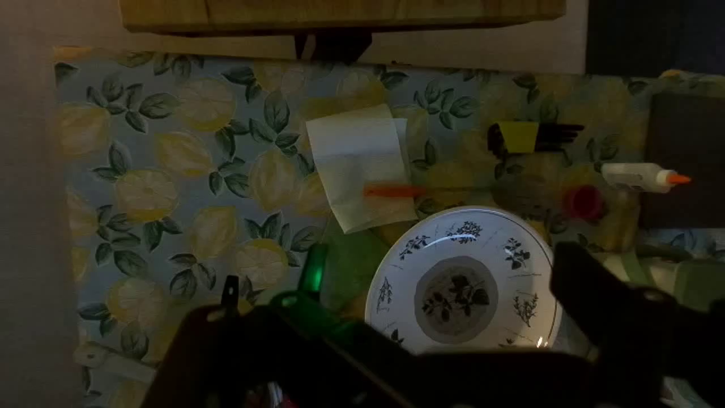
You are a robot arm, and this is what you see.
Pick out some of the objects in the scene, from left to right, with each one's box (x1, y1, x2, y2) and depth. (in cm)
white paper sheet: [306, 104, 417, 233]; 62.6 cm
orange screwdriver: [364, 184, 490, 198]; 64.2 cm
white floral plate: [365, 207, 561, 353]; 69.1 cm
black yellow brush: [487, 122, 585, 160]; 67.2 cm
red cup: [562, 185, 604, 220]; 71.4 cm
white glue bottle: [601, 163, 691, 193]; 65.8 cm

